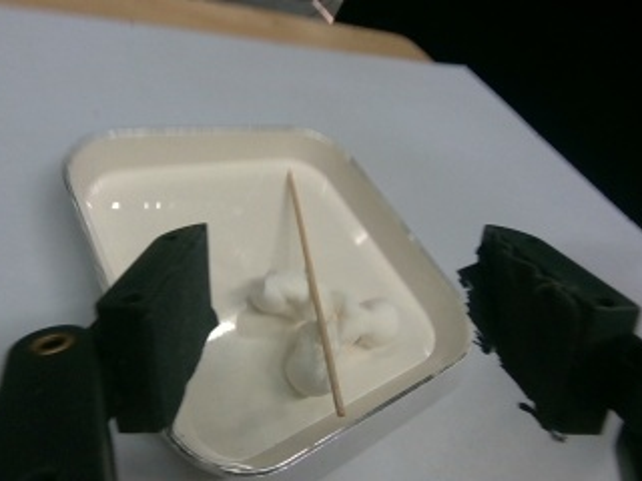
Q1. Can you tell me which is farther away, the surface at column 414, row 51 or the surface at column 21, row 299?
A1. The surface at column 414, row 51.

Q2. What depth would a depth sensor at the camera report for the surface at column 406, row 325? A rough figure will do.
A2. ~21 centimeters.

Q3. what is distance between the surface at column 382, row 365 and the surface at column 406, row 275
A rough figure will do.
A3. ~6 centimeters.

